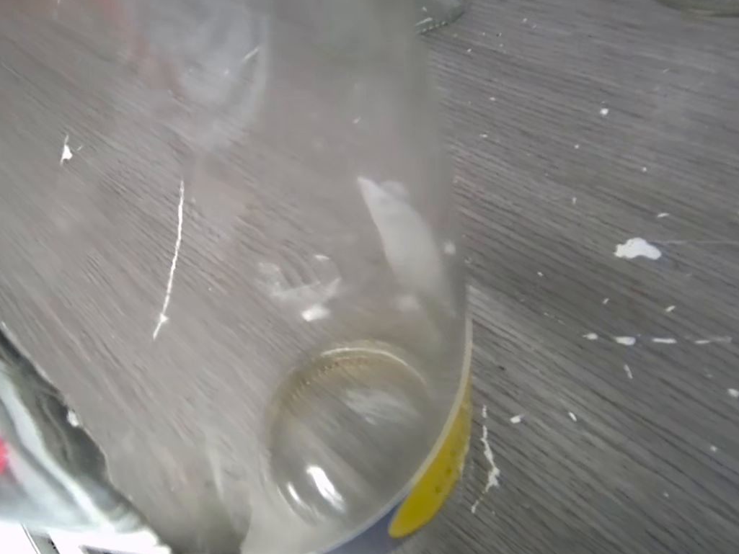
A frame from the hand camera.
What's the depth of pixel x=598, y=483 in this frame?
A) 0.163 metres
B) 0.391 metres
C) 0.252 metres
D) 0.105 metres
A)
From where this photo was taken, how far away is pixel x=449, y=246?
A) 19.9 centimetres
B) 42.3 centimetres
A)
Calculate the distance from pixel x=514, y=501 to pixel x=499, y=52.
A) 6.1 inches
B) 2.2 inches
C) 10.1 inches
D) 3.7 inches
A)
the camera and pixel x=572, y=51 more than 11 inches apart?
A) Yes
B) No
B)
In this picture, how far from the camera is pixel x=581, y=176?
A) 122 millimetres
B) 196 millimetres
B)
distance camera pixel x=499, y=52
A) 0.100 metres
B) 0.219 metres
B)
